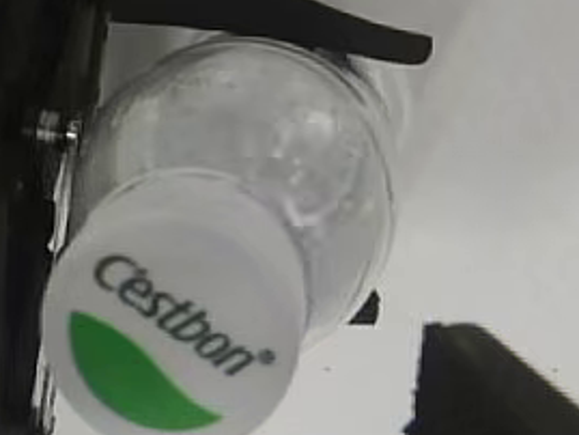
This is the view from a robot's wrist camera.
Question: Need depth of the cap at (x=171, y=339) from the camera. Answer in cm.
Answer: About 12.4cm.

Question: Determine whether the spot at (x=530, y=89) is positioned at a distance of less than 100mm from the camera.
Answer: no

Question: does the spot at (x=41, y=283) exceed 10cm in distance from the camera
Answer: yes

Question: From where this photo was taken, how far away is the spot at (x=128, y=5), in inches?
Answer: I'd estimate 8.4in.

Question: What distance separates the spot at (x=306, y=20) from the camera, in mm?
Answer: Its depth is about 221mm.

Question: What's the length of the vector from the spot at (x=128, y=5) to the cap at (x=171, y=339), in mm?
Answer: Roughly 109mm in a straight line.

